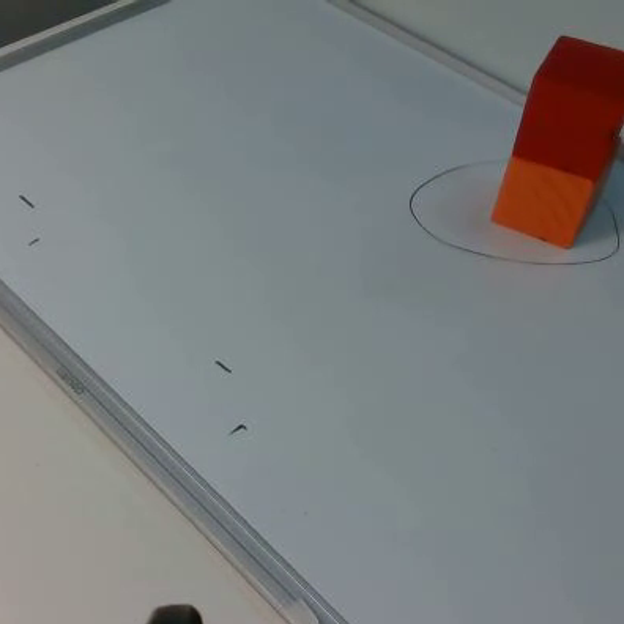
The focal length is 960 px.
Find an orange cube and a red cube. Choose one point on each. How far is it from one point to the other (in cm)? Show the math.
Orange cube: at (549, 199), depth ≈ 55.7 cm
Red cube: at (583, 98), depth ≈ 50.7 cm
Difference in the image plane ≈ 4.2 cm
Depth difference = 55.7 - 50.7 = 5.0 cm
Straight-line distance = √(difference in the image plane² + depth difference²) = √(4.2² + 5.0²) = 6.5 cm
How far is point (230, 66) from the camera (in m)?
0.71
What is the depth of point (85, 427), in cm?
49.7
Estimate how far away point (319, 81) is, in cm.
69.3
